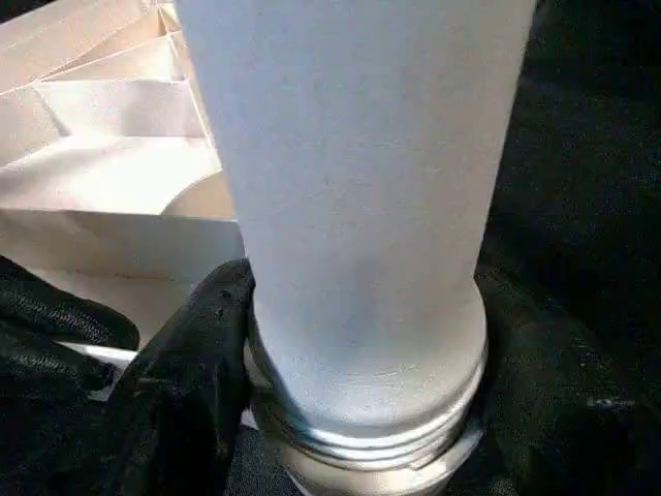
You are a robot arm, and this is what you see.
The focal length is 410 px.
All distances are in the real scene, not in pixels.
direct distance the spot at pixel [402, 463]–the spot at pixel [357, 469] = 0.009 metres
the spot at pixel [317, 458] camera depth = 0.083 metres
the spot at pixel [374, 386] range from camera = 0.078 metres
the spot at pixel [399, 409] z-depth = 0.078 metres
